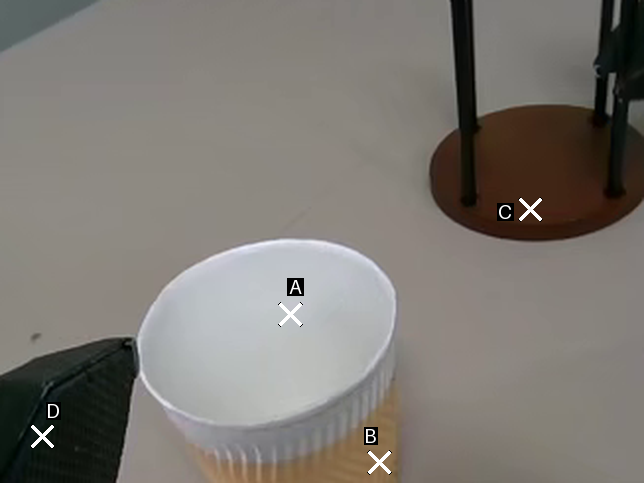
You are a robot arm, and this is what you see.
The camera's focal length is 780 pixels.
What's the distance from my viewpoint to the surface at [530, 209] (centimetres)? roughly 35 cm
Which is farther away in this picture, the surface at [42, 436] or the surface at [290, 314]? the surface at [290, 314]
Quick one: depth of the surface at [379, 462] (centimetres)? roughly 22 cm
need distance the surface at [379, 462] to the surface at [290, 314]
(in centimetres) roughly 5 cm
